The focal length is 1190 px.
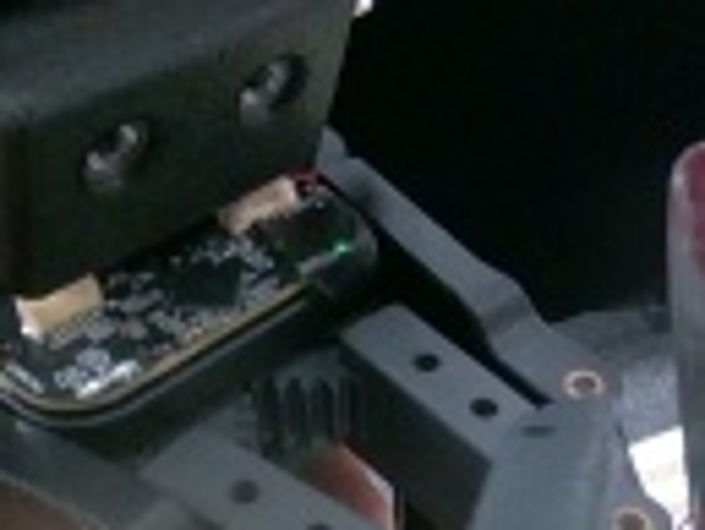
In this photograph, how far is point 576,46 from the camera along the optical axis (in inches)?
52.67

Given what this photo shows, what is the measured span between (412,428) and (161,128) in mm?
47

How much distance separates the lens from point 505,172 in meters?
1.389

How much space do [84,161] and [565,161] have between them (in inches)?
50.61

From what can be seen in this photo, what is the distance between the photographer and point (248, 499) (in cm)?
13.7

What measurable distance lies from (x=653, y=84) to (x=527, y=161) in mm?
172

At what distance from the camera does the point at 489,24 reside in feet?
4.307

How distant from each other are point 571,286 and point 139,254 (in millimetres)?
1331

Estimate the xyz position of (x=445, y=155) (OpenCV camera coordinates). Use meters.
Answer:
(0.107, -0.122, 1.367)

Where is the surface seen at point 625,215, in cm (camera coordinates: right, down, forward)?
(33.0, -6.4, 143.6)

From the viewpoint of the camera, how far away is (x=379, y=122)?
133.8 cm

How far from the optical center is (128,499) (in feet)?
0.437

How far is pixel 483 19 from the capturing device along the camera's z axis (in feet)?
4.294

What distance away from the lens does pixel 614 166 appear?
1.409m

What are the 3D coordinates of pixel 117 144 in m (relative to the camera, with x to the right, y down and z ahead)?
(-0.025, -0.013, 0.148)

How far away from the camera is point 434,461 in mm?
155
